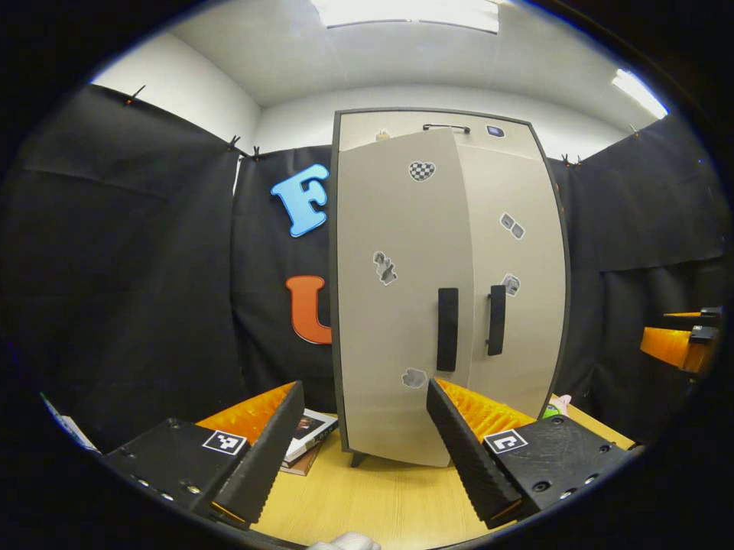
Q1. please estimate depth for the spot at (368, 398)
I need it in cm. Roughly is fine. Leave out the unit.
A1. 42

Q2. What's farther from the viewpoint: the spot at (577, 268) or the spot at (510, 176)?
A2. spot at (577, 268)

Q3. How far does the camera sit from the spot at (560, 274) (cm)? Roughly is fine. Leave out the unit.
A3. 37

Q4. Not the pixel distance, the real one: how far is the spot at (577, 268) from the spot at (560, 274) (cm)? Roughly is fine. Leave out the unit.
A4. 76

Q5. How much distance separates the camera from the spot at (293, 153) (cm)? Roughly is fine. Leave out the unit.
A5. 101

